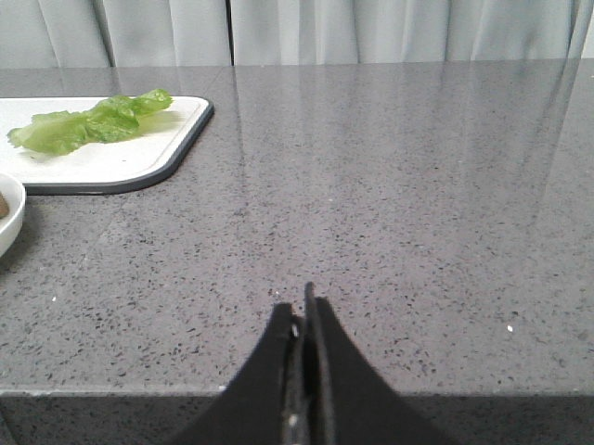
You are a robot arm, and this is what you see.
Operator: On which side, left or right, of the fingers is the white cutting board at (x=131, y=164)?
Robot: left
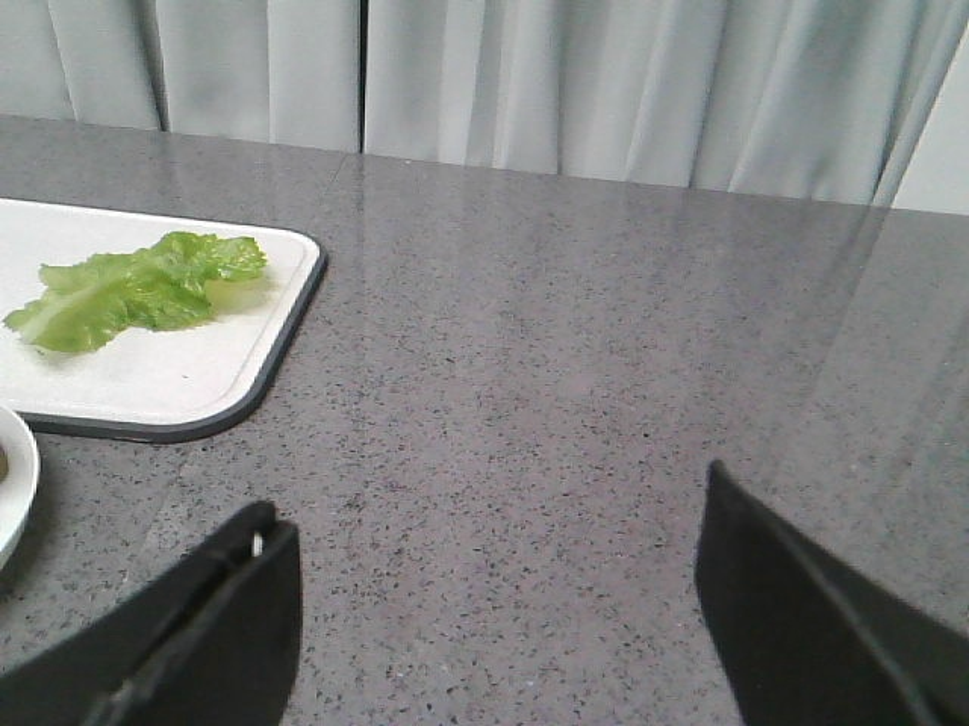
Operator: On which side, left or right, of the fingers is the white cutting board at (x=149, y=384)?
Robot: left
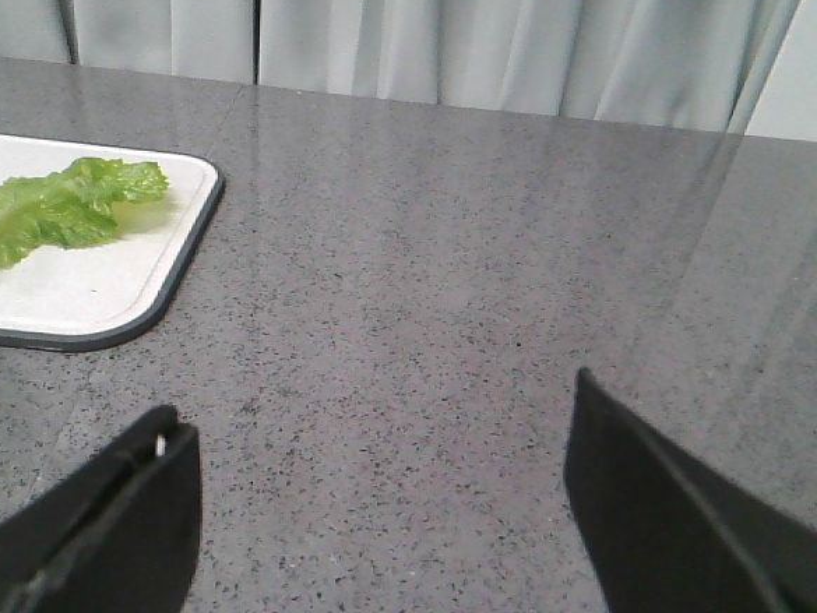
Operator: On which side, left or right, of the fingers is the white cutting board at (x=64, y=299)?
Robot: left
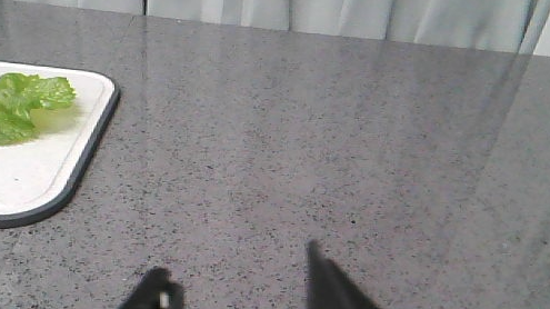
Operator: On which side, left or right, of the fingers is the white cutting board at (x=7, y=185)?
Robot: left
